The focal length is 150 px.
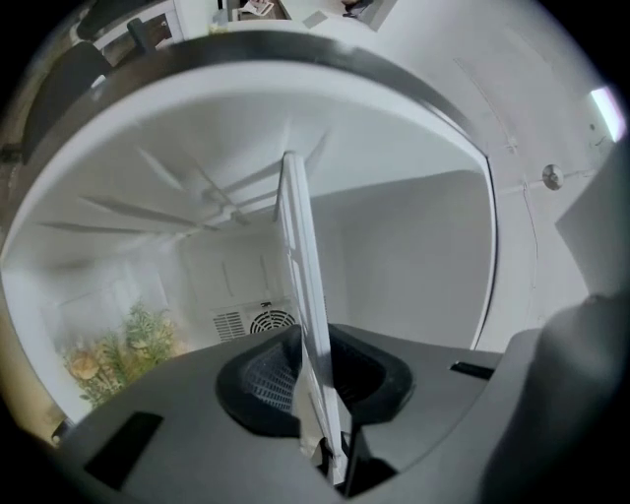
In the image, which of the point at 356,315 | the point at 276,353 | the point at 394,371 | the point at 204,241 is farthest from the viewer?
the point at 356,315

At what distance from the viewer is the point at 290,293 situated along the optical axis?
22.3 centimetres

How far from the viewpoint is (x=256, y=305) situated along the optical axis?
214mm

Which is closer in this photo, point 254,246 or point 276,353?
point 276,353

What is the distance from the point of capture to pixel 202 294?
0.199 metres

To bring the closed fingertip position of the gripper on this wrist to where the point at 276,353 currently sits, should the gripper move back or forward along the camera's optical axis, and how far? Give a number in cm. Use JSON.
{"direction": "back", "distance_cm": 3.9}

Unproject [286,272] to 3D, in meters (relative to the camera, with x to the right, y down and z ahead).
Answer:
(-0.041, 0.031, 0.222)

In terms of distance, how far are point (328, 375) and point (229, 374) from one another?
0.065 m

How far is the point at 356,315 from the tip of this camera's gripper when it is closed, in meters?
0.167

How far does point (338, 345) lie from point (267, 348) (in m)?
0.041

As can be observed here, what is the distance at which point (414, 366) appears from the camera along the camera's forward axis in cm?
4.7

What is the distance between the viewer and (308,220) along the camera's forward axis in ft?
0.251

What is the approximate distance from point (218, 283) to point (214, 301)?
0.101 feet

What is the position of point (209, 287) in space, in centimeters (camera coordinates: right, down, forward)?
(-16.4, 5.6, 20.1)

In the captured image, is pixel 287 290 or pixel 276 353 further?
pixel 287 290

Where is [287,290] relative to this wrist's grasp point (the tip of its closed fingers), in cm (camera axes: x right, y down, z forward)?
(-4.8, 0.7, 11.3)

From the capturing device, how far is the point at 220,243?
0.201m

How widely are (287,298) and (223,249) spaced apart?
0.123 metres

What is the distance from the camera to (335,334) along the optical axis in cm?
8.4

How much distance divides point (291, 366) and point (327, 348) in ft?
0.100

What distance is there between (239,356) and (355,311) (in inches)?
8.91

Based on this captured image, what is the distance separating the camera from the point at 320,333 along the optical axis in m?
0.080

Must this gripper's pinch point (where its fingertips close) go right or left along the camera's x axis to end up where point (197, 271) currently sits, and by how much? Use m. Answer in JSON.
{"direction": "left", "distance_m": 0.191}

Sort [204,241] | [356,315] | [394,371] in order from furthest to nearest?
[356,315], [204,241], [394,371]

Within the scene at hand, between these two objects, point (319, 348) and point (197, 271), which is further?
point (197, 271)

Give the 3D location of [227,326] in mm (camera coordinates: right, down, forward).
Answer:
(-140, 121, 207)

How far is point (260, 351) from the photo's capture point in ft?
0.216
